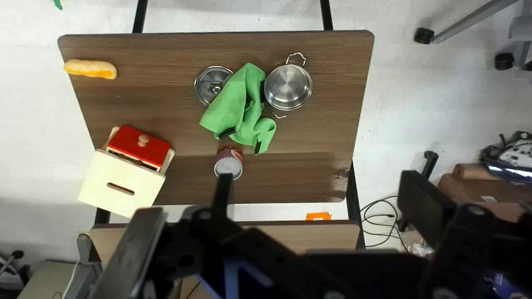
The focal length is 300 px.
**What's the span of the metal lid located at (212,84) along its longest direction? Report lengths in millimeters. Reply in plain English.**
End to end, the metal lid located at (212,84) spans about 84mm.

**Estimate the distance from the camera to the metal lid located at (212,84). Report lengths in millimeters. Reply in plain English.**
In camera coordinates, the metal lid located at (212,84) has a depth of 647mm.

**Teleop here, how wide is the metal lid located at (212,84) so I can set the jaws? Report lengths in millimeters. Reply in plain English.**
The metal lid located at (212,84) is approximately 56mm in width.

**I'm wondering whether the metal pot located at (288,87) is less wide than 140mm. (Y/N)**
Y

